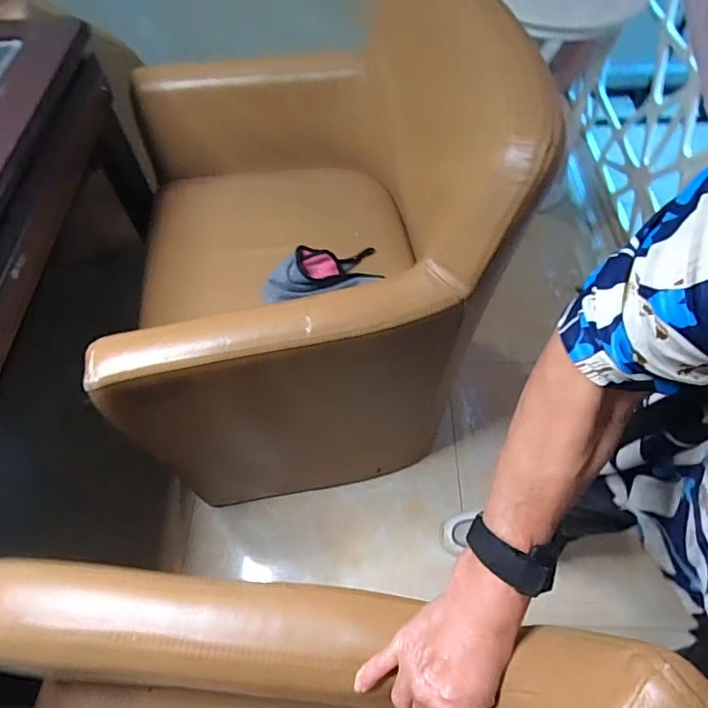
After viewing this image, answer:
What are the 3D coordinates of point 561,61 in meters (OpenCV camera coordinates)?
(0.625, -0.885, 1.507)

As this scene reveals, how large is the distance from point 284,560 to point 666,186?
1290 mm

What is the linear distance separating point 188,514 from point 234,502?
0.423 feet

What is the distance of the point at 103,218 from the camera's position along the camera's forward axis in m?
0.928

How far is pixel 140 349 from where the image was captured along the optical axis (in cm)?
56.6

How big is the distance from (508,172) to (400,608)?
0.429 meters

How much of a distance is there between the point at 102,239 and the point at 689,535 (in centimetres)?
101.0

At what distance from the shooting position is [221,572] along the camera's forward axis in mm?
1087

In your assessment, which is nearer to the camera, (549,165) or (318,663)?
(318,663)

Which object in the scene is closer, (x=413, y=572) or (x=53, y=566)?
(x=53, y=566)

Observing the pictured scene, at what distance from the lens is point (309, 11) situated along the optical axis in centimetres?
135.3

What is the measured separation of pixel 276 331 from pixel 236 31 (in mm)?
1299

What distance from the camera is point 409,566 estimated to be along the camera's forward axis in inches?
41.72

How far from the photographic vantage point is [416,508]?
3.622ft

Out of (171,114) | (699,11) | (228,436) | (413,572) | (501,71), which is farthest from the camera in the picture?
(699,11)

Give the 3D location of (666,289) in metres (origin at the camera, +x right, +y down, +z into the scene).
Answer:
(0.152, -0.032, 0.246)

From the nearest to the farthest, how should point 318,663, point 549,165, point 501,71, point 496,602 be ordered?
1. point 496,602
2. point 318,663
3. point 549,165
4. point 501,71

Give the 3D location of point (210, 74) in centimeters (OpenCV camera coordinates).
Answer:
(-25.5, -49.3, 85.3)

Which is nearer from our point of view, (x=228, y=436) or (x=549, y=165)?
(x=549, y=165)

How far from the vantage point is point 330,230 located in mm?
896

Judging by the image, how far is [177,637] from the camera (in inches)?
16.12

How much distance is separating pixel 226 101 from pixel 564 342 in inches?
29.94

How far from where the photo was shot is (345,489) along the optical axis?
3.621 ft
